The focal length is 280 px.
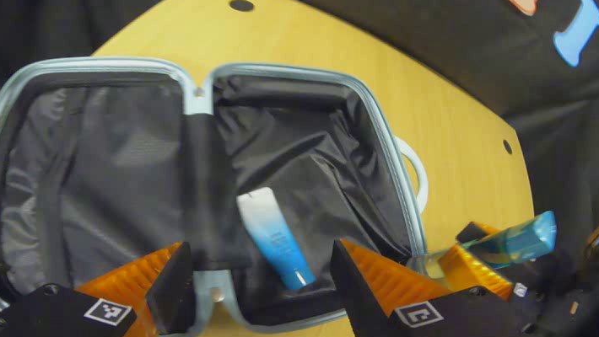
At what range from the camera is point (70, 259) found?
18.1cm

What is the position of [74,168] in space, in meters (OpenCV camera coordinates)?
(-0.233, 0.009, 0.212)

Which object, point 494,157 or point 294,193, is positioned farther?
point 494,157

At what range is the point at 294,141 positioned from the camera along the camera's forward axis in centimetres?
34.2

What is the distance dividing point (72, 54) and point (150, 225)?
0.81m

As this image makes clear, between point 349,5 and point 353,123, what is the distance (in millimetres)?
381

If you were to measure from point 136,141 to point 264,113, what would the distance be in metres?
0.17

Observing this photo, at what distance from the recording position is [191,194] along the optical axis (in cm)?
21.9

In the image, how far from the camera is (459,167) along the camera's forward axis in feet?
1.62

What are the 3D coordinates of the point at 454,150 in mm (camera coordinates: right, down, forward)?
(333, -33, 510)

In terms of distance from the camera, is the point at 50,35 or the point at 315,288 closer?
the point at 315,288

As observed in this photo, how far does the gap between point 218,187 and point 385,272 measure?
163 mm

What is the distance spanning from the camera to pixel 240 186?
292 millimetres

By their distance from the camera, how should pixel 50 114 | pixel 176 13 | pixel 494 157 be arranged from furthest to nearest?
pixel 494 157, pixel 176 13, pixel 50 114

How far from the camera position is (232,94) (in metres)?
0.30

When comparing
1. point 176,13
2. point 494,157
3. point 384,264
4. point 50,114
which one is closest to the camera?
point 384,264

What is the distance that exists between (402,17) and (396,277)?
60.9 cm

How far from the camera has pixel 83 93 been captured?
0.760 feet

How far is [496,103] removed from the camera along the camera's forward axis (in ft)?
2.08

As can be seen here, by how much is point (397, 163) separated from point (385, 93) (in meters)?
0.23

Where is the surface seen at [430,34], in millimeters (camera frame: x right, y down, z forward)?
(325, -342, 512)

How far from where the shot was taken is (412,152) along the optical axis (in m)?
0.45
